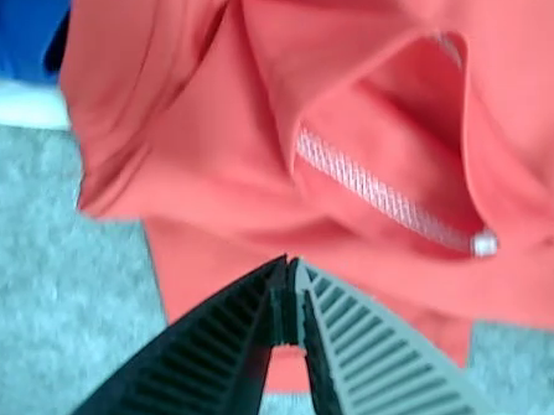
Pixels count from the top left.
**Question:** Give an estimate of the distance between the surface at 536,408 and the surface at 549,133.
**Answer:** approx. 4.6 in

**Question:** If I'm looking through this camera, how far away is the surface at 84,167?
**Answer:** approx. 7.2 in

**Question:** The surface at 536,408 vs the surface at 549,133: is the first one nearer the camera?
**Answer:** no

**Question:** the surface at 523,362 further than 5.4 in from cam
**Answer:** yes

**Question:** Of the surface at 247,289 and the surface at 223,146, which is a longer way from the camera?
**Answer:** the surface at 223,146

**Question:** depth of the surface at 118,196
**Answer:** approx. 7.0 in

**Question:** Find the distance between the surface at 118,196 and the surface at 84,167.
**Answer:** approx. 0.6 in

